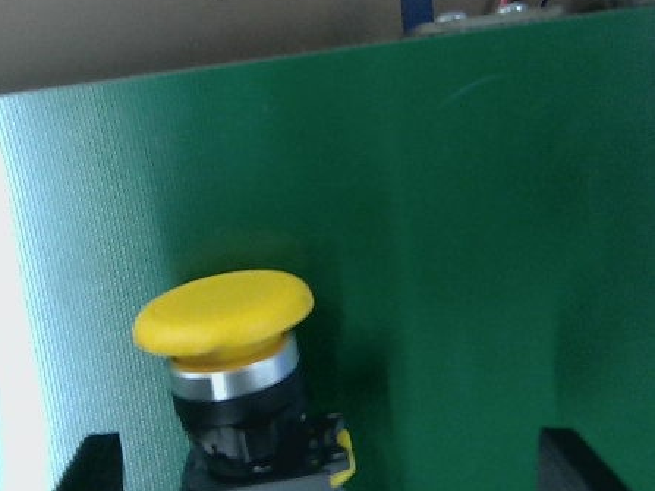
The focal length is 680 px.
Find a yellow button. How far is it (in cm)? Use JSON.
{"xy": [221, 321], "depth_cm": 14.2}
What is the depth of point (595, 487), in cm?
11.9
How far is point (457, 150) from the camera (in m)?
0.16
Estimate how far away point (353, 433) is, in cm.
17.0
